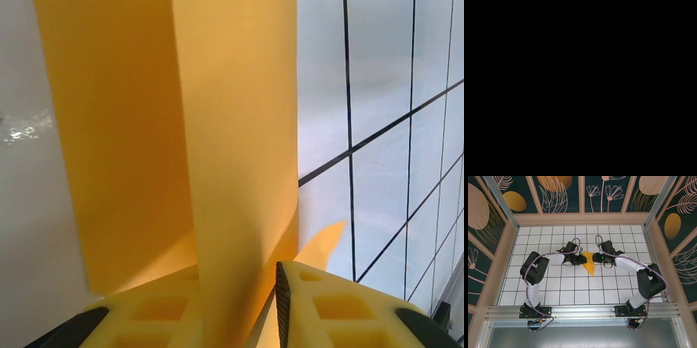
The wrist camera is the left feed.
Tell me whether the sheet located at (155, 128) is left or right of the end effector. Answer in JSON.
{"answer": "left"}
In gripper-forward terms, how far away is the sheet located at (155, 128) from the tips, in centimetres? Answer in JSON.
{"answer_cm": 2.2}
